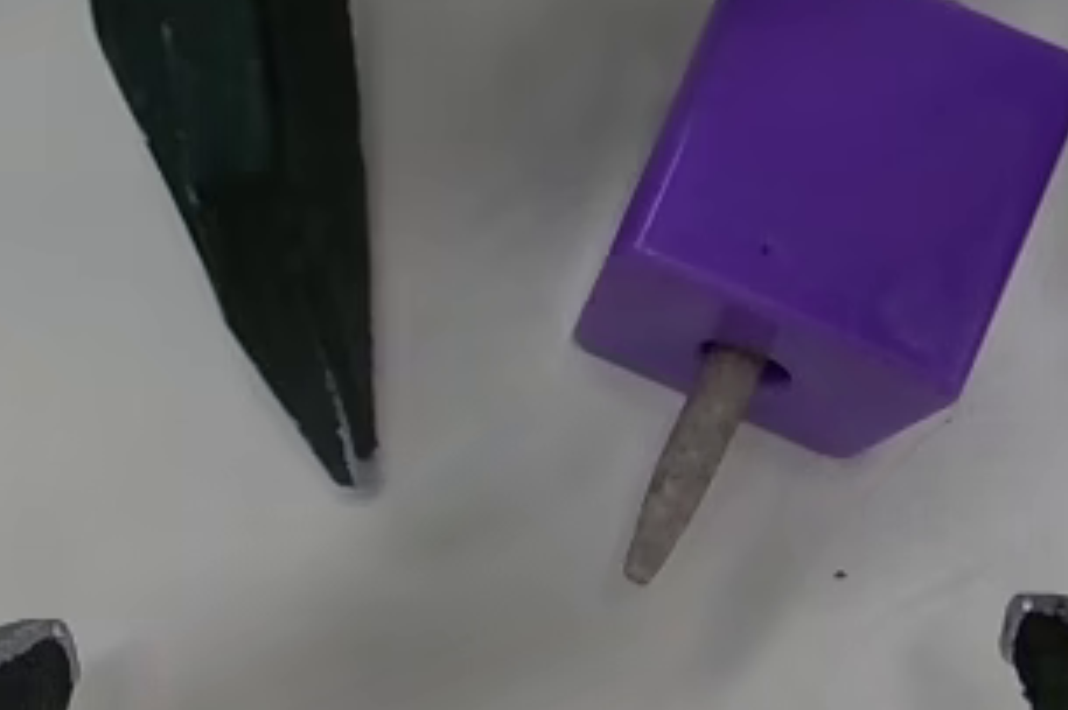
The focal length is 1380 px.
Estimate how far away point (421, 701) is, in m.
0.12
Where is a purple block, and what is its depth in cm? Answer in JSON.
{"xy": [859, 145], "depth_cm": 10.5}
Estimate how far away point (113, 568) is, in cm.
12.7
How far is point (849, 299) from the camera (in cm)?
10.4
